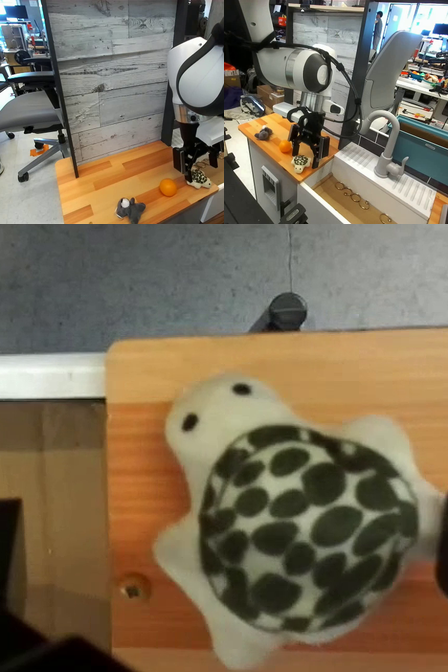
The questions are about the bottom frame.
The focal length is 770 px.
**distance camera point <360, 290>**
30.4 inches

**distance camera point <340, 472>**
6.7 inches

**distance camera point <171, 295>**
30.6 inches

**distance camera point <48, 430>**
11.3 inches

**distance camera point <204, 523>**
7.0 inches

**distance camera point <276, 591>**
6.8 inches

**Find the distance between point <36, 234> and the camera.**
30.3 inches

